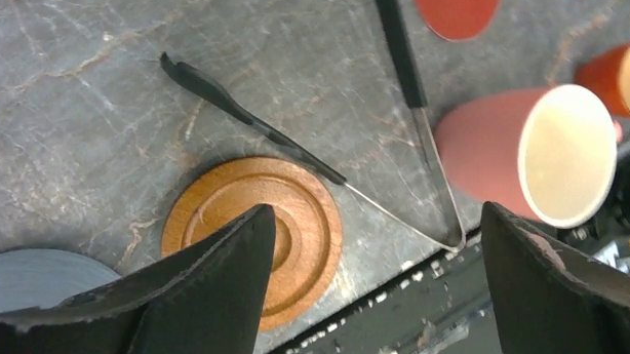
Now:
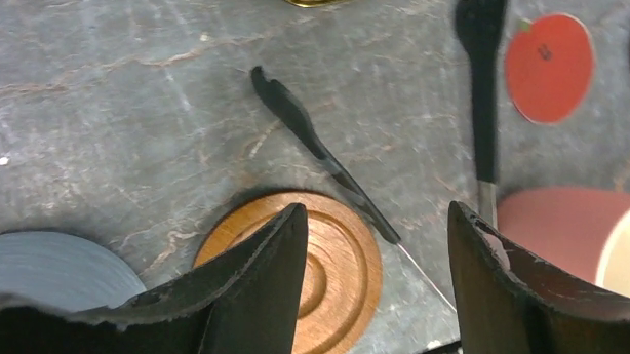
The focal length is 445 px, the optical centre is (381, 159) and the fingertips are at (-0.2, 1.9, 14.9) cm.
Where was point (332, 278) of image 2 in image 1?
[294, 229]
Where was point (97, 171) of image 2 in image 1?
[44, 186]
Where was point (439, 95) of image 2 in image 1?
[353, 38]
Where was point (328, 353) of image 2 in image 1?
[309, 294]
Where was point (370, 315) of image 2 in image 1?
[340, 253]
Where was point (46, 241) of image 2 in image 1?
[15, 259]
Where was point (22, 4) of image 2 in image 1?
out of view
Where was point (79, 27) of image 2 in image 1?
out of view
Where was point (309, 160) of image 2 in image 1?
[243, 128]
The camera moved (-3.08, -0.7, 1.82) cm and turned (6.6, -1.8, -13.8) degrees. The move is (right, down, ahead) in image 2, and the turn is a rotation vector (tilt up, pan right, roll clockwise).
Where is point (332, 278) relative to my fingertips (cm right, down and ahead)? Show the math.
Same point in image 1: (294, 229)
Lens distortion: small
With the camera's turn undone = (294, 229) rotated by (-6.6, 1.8, 13.8) degrees = (286, 260)
Shift in x = 286 − 332 = -46 px
Pixels from centre = 286 − 381 = -95 px
Depth = (focal length × move right − pixels from centre × move ahead) / shift = (445 × (-3.08) − (-95) × 1.82) / (-46) = (-1370.6 − (-172.9)) / (-46) = -1197.7 / (-46) = 26.0 cm
Right of the camera = (x − centre x) × depth / focal length = (332 − 381) × 26.0 / 445 = -2.9 cm
Down from the camera = (y − centre y) × depth / focal length = (278 − 159) × 26.0 / 445 = 7.0 cm
Offset = (right, down, depth) − fingertips = (-2.9, 7.0, 26.0) − (-0.2, 1.9, 14.9) = (-2.7, 5.1, 11.1) cm
Is that point where the fingertips would close? no
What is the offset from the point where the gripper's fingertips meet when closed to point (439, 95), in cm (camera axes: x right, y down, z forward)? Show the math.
Same point in image 1: (353, 38)
Lens distortion: small
With the camera's turn undone = (353, 38) rotated by (-6.6, 1.8, 13.8) degrees = (390, 90)
Shift in x = 390 − 439 = -49 px
Pixels from centre = 390 − 381 = 9 px
Depth = (focal length × move right − pixels from centre × move ahead) / shift = (445 × (-3.08) − 9 × 1.82) / (-49) = (-1370.6 − 16.38) / (-49) = -1386.98 / (-49) = 28.3 cm
Right of the camera = (x − centre x) × depth / focal length = (439 − 381) × 28.3 / 445 = 3.7 cm
Down from the camera = (y − centre y) × depth / focal length = (95 − 159) × 28.3 / 445 = -4.1 cm
Offset = (right, down, depth) − fingertips = (3.7, -4.1, 28.3) − (-0.2, 1.9, 14.9) = (3.9, -6.0, 13.4) cm
Is that point where the fingertips would close? no
